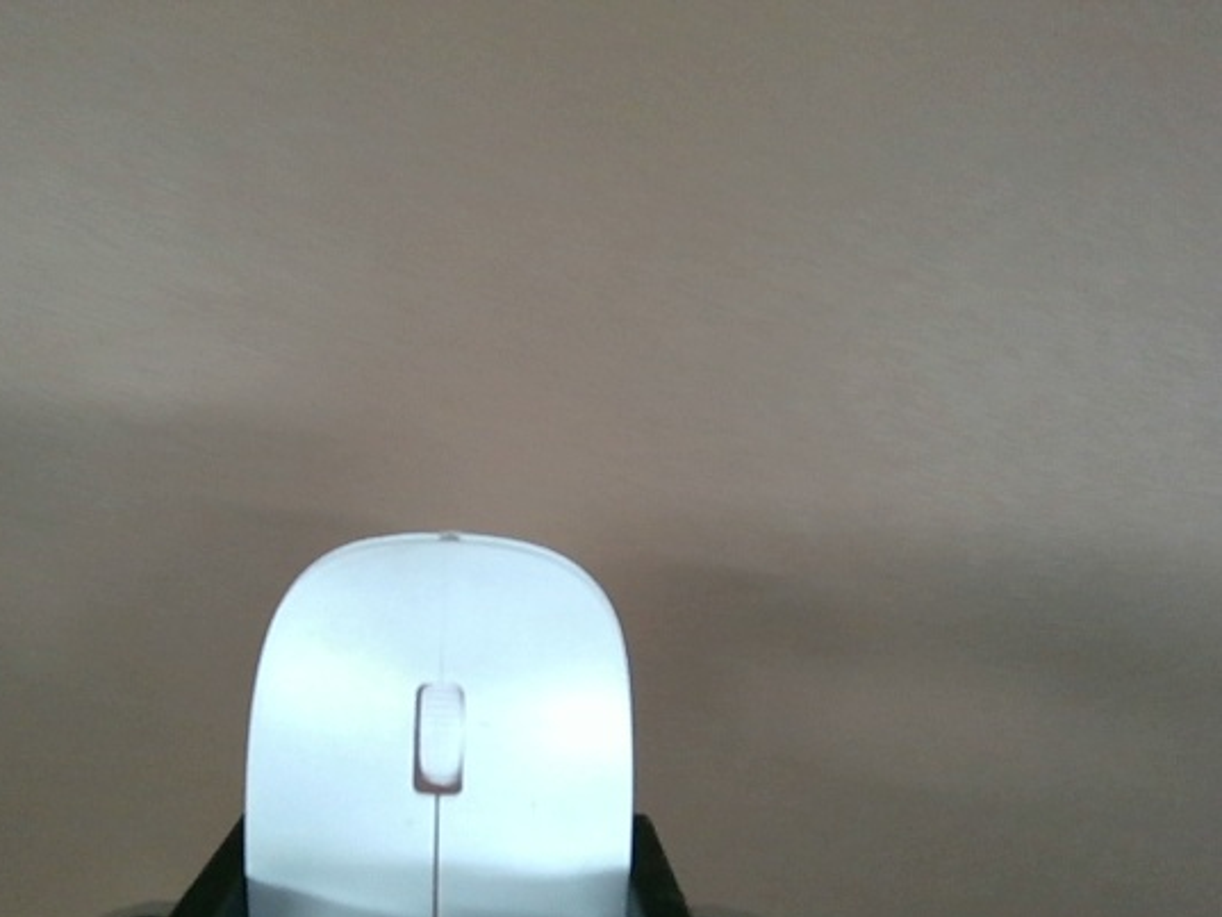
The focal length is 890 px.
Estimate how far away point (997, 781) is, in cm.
21.1
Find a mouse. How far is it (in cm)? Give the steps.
Position in the image: (440, 767)
Endpoints: (246, 812), (631, 812)
Size in the image = 631 - 246 = 385 px
True size ≈ 5.4 cm
Depth = focal length × true size / size in the image = 890 × 5.4 / 385 = 12.5 cm
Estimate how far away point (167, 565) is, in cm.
21.8
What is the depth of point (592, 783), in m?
0.12
